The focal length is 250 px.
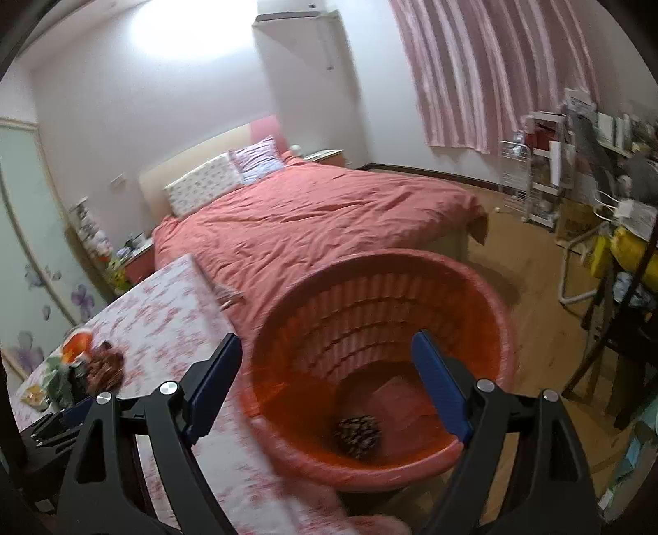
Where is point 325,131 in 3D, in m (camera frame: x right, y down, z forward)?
(-0.046, -1.523, 2.558)

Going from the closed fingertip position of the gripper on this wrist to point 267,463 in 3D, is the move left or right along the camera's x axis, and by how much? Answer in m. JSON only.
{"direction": "left", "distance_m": 0.046}

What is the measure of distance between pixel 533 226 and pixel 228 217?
2040 mm

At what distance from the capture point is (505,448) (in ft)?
1.598

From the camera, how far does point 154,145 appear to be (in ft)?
5.460

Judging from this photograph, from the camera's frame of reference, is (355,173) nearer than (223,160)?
Yes

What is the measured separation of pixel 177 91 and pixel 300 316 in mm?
2473

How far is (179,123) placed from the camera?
5.651 ft

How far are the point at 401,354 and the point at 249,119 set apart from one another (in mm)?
2481

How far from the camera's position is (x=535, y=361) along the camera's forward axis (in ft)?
2.222

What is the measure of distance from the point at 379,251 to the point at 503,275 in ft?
3.722

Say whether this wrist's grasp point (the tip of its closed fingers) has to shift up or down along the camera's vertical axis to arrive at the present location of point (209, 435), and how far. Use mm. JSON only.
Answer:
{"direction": "down", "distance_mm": 102}

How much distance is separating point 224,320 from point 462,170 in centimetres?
247.3

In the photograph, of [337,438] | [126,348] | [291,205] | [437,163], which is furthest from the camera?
[437,163]

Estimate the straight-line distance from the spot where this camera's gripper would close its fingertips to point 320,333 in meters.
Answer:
0.228

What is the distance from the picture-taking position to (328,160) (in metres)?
2.323

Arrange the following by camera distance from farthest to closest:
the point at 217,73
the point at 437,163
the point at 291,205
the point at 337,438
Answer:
the point at 437,163
the point at 217,73
the point at 291,205
the point at 337,438

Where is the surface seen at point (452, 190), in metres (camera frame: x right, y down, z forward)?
(0.534, -0.337, 0.977)

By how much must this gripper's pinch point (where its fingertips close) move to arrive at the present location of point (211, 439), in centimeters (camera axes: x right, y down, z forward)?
(-9.7, 10.3, 2.5)

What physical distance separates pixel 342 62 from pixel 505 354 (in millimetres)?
3292

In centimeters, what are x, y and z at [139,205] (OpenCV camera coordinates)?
(-173.0, -56.3, 178.2)

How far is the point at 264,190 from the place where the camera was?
5.727ft

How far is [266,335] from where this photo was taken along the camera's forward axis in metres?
0.280

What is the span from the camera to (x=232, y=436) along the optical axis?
0.518 ft

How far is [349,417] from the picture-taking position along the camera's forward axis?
364 mm

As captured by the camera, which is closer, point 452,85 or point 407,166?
point 452,85

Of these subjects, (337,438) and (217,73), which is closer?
(337,438)
